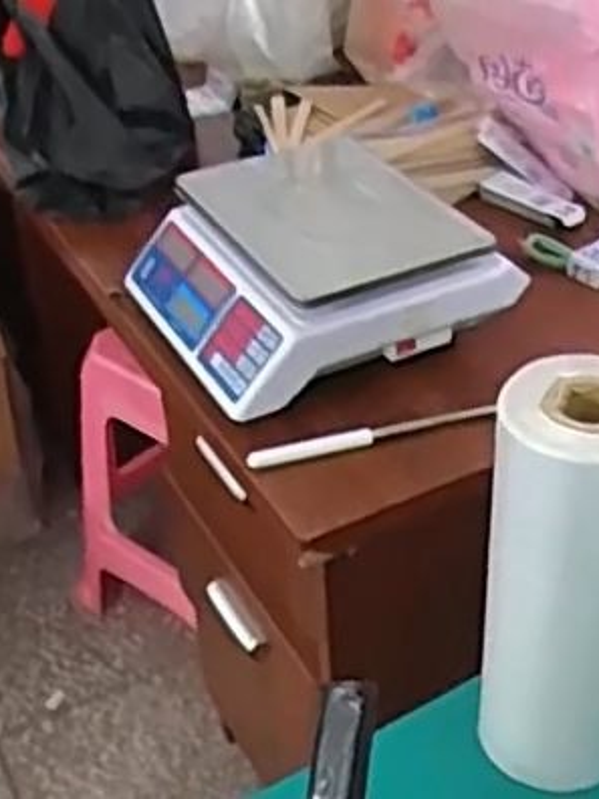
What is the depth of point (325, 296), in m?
1.063
